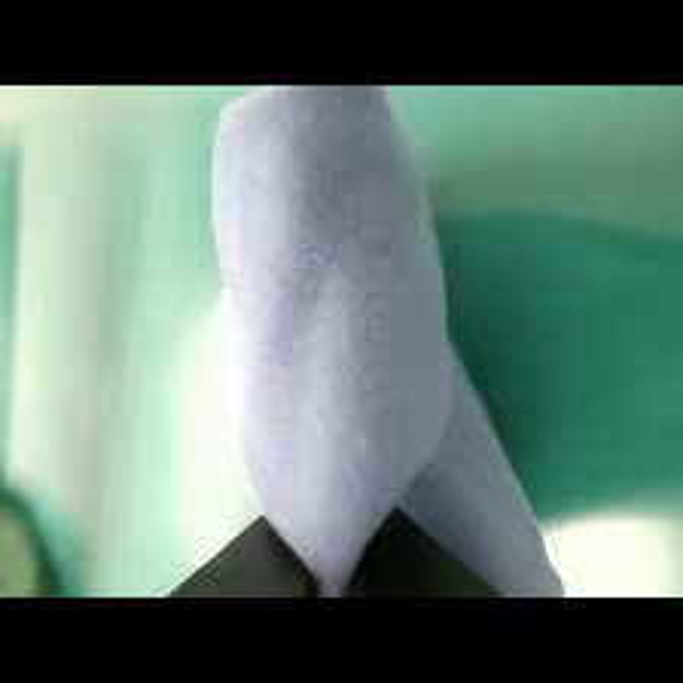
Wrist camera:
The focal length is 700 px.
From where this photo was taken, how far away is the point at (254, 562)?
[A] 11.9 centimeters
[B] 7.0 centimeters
A
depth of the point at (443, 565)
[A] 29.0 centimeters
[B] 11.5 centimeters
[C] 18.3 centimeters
B
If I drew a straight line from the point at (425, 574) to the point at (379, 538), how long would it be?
1.8 centimeters.
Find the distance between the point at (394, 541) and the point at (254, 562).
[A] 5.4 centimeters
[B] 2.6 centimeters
B
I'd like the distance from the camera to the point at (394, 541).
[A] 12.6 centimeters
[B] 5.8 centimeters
A
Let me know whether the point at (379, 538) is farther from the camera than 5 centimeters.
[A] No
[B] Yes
B
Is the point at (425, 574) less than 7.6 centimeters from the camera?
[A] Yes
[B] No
B
